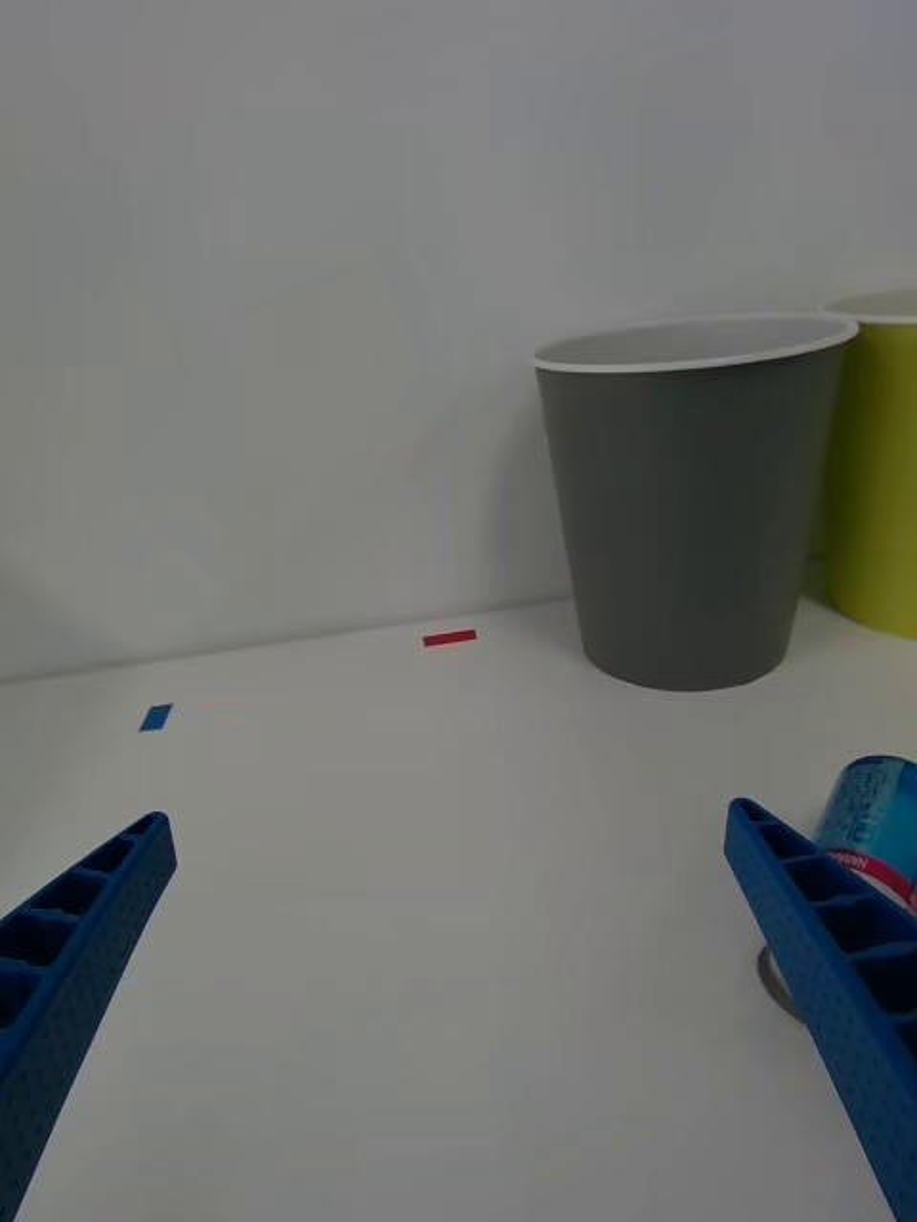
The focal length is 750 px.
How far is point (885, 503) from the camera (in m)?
0.528
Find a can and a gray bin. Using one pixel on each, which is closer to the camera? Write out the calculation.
Can: pixel (858, 839), depth ≈ 32.4 cm
Gray bin: pixel (688, 505), depth ≈ 45.9 cm
Compare the depths: 32.4 < 45.9
Answer: can
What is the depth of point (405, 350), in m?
0.589
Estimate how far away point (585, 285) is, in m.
0.579
